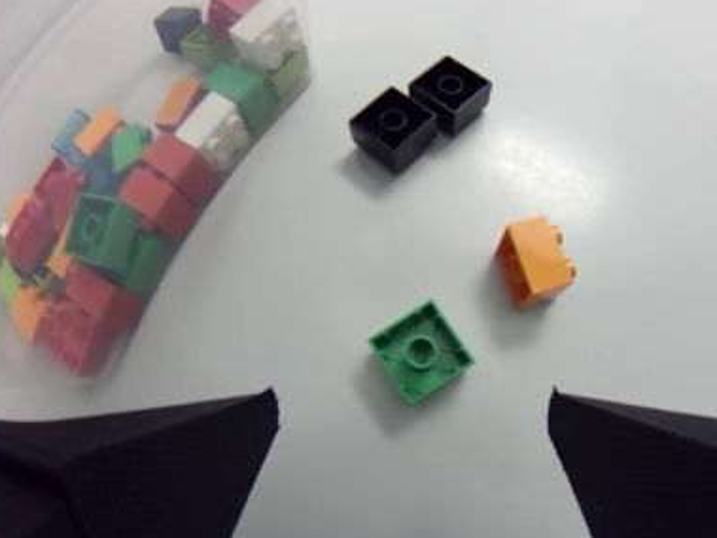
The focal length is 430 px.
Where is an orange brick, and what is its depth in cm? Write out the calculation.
Pixel: (534, 260)
Edge pixels: (520, 222), (548, 300)
Size in pixels = √((548 - 520)² + (300 - 222)²) = 83 px
Physical size ≈ 3.4 cm
Distance from the camera = focal length × physical size / size in pixels = 430 × 3.4 / 83 = 17.6 cm
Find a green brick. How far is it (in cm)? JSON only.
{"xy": [420, 351], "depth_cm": 17.8}
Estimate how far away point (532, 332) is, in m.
0.192
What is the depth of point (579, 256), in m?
0.201
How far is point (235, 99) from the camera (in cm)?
18.4
